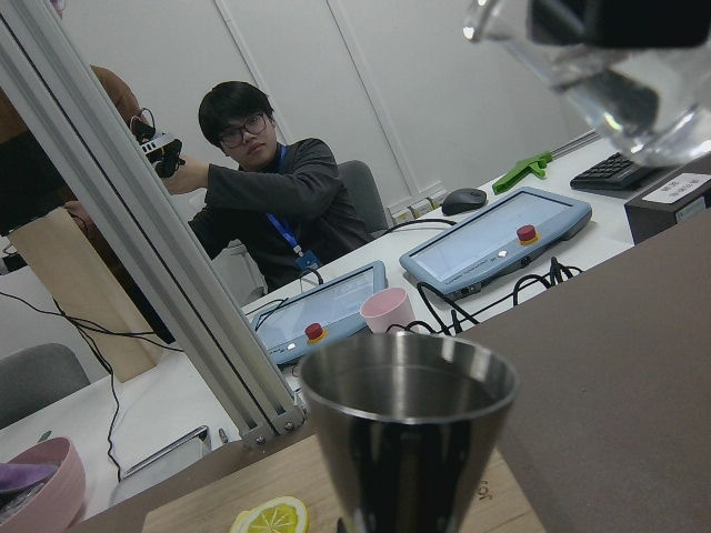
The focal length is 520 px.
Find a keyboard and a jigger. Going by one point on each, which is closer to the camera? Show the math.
Keyboard: at (616, 172), depth ≈ 90.8 cm
Jigger: at (408, 408), depth ≈ 17.2 cm
Compare the depths: 17.2 < 90.8
Answer: jigger
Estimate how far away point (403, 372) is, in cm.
17.8
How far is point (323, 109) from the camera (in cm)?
227.7
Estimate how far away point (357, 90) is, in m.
2.269
